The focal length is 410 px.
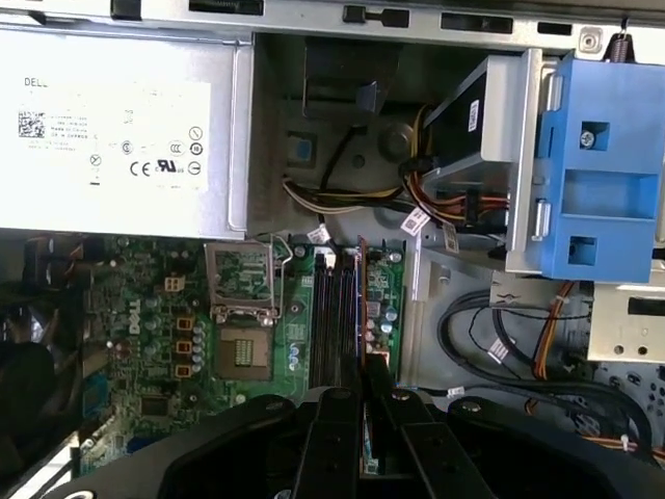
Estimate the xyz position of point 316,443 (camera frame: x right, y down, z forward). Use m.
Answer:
(-0.004, 0.041, 0.089)

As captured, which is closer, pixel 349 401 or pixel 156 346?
pixel 349 401

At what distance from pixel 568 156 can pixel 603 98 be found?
2.5 cm

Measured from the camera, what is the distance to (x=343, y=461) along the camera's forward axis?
82mm

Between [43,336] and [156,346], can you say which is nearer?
[43,336]

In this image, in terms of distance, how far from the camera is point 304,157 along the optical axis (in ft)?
1.018

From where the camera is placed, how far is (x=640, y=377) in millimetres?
267

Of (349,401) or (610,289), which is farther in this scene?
(610,289)

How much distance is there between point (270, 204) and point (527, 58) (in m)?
0.139

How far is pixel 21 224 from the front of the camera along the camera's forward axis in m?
0.163

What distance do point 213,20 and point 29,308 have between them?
17.6 cm

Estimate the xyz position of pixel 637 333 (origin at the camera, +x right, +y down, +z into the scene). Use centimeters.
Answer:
(12.6, 3.3, 16.8)

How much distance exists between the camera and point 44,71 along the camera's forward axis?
157mm

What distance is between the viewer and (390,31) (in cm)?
15.0

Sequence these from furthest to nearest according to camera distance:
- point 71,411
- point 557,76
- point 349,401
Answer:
point 71,411 > point 557,76 > point 349,401

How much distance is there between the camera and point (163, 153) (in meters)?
0.161

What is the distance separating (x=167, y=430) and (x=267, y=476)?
254 mm

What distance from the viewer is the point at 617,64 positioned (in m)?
0.151

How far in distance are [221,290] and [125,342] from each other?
8.4 centimetres

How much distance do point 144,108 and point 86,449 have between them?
0.289 metres

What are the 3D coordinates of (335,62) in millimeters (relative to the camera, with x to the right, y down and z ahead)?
(1, -74, 159)

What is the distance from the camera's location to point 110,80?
0.158m

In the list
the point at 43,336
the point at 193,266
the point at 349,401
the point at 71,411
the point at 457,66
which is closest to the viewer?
the point at 349,401
